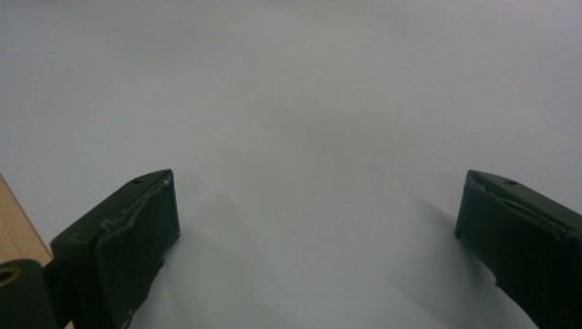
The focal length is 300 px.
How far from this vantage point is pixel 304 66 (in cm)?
15.1

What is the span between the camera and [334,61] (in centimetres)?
15.4

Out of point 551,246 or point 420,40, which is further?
point 420,40

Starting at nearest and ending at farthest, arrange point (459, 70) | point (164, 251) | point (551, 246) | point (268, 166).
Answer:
point (551, 246) → point (164, 251) → point (268, 166) → point (459, 70)

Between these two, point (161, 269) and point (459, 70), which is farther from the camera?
point (459, 70)

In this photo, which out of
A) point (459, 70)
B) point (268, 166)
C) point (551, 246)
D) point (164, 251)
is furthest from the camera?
point (459, 70)

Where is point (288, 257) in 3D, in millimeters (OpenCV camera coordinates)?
(-1, 30, 96)

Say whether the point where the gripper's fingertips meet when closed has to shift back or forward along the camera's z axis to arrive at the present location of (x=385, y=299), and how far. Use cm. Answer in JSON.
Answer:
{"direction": "back", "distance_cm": 2.4}

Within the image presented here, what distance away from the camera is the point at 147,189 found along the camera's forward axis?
0.074 meters

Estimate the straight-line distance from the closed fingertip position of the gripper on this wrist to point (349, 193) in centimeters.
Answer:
1.4

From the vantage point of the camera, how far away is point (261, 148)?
0.121 metres

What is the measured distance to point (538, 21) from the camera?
0.573ft

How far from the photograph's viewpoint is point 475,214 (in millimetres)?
75

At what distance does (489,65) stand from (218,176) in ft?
0.474

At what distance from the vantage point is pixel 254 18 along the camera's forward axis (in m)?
0.180

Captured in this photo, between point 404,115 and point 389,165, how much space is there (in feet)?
0.094

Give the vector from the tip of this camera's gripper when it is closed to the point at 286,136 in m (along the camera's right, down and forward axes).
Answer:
(-0.011, -0.018, 0.012)

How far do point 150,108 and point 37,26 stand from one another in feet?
0.370

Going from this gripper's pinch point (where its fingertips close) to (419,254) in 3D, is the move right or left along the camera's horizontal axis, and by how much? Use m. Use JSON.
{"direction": "right", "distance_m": 0.033}

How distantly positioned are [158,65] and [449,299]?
0.531 feet

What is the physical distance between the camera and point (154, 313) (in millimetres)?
77

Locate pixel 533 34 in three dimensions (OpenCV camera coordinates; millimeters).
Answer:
(136, -73, 166)

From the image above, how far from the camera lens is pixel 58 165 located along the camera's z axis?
0.118 metres

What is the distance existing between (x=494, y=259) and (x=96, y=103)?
163 millimetres

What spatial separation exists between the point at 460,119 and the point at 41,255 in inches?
6.32

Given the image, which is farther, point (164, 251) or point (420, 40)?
point (420, 40)

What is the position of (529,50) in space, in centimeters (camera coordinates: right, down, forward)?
(12.8, -6.1, 15.8)
